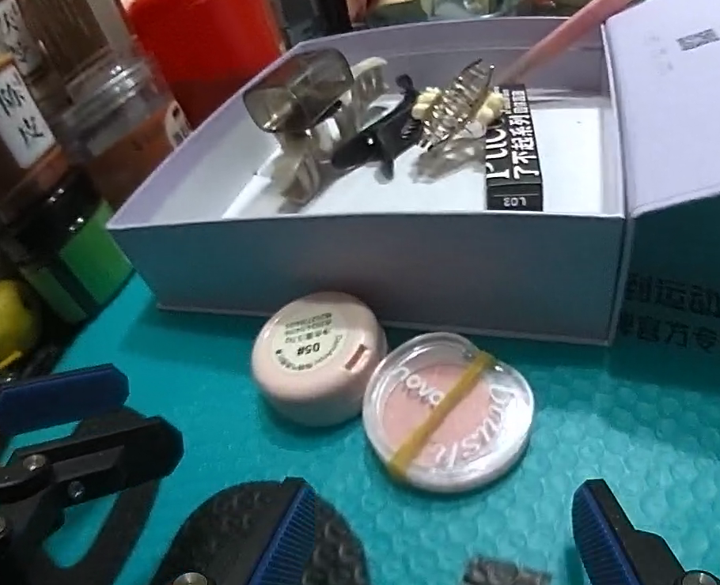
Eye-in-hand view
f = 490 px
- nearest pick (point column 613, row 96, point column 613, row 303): Point column 613, row 303
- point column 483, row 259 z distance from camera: 149 mm
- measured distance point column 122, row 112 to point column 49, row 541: 236 mm
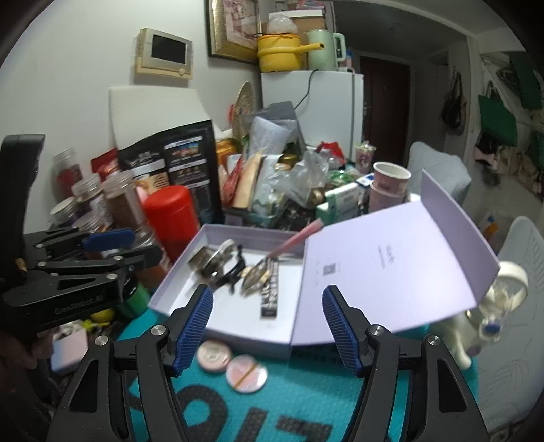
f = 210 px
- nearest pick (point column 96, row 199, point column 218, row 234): Point column 96, row 199
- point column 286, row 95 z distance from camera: 870 mm
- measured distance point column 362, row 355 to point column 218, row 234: 408 mm
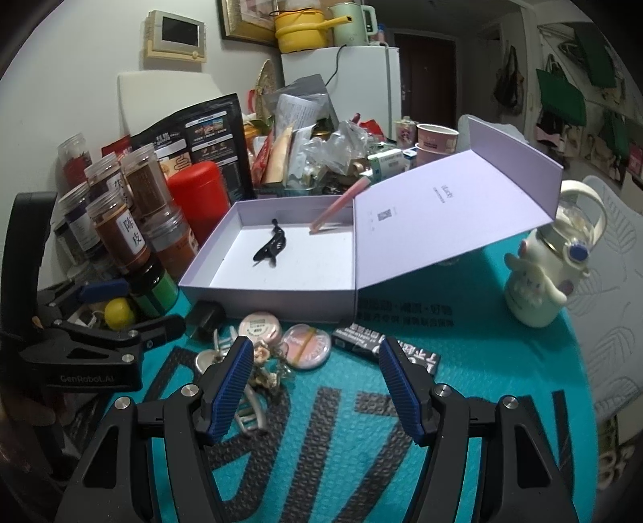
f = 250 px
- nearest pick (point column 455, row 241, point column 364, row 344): Point column 455, row 241
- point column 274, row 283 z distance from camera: 347 mm
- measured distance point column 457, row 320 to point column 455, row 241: 114 mm
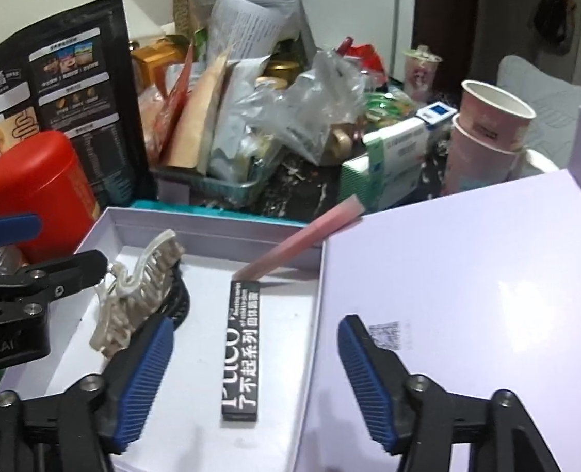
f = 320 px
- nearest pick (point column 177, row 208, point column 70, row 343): Point column 70, row 343
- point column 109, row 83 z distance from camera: 268 mm
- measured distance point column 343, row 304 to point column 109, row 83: 312 mm
